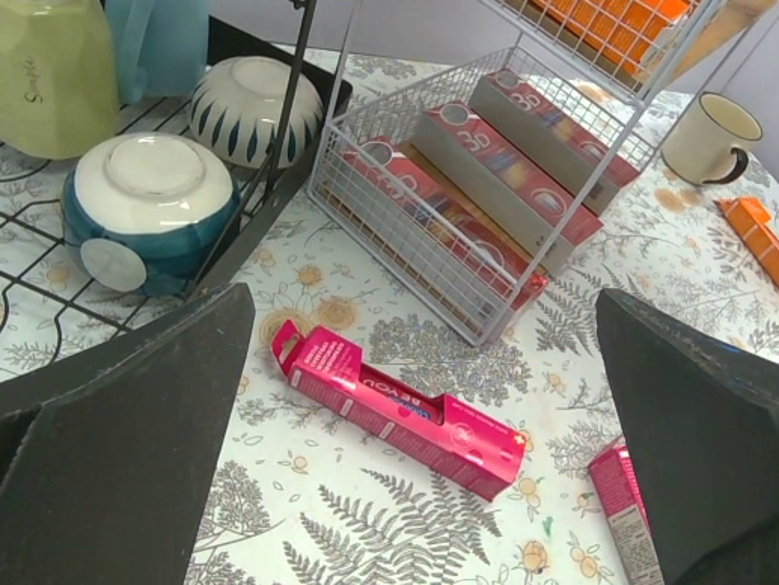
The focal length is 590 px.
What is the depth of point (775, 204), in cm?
79.4
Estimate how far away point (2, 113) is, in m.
0.395
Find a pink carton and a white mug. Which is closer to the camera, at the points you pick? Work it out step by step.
Pink carton: at (442, 433), depth ≈ 37.2 cm
White mug: at (713, 136), depth ≈ 70.2 cm
Depths: 37.2 < 70.2
Closer to the camera: pink carton
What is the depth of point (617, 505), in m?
0.400
